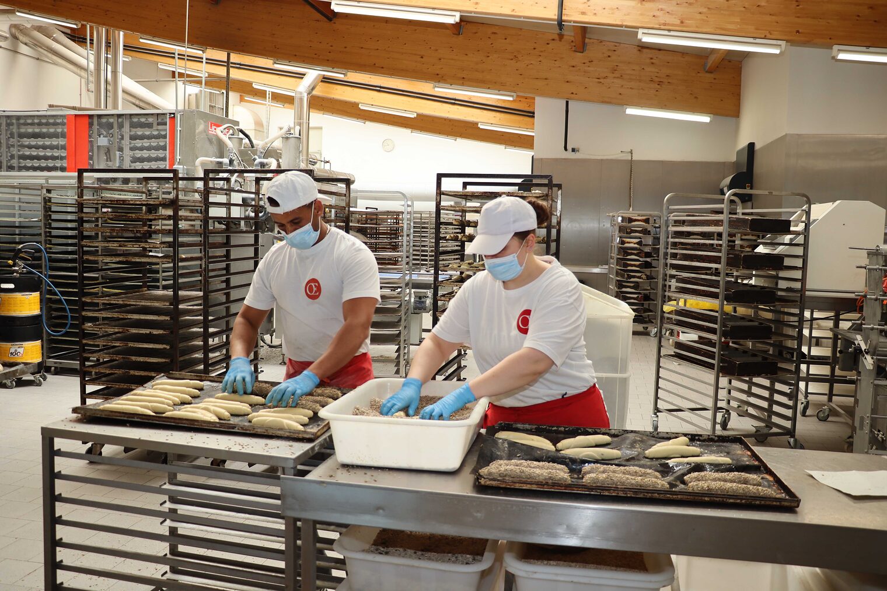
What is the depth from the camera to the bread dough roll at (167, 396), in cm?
233.6
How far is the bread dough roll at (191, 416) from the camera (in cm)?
208.8
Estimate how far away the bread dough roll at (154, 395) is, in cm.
231.8
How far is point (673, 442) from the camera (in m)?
1.853
